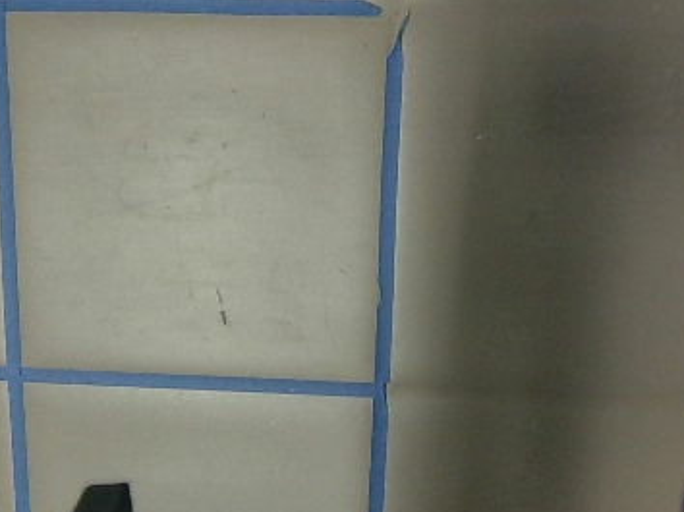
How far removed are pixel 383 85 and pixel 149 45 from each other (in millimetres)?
143

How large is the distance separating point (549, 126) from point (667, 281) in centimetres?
11.9

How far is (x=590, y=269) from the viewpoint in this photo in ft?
1.801

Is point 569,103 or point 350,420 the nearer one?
point 569,103

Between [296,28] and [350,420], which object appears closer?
[296,28]

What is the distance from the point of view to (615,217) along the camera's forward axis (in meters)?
0.541

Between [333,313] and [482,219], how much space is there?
0.110 m

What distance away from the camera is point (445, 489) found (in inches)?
23.15

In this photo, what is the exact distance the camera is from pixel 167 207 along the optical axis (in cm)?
55.5

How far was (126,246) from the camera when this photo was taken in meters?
0.562

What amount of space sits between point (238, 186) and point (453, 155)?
132 millimetres

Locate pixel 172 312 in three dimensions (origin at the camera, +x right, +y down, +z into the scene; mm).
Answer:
(-108, 36, 571)

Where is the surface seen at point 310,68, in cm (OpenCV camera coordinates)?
(-1.9, -11.2, 53.0)

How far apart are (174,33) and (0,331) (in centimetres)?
22.5

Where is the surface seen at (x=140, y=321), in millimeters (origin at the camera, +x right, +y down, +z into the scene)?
(-130, 42, 573)

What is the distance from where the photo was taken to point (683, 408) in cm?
56.6

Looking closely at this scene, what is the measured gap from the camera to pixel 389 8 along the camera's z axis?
0.519 m

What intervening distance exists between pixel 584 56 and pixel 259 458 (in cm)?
32.4

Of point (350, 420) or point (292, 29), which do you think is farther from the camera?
point (350, 420)

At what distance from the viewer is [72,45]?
53.4 cm

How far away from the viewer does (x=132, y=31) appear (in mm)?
530
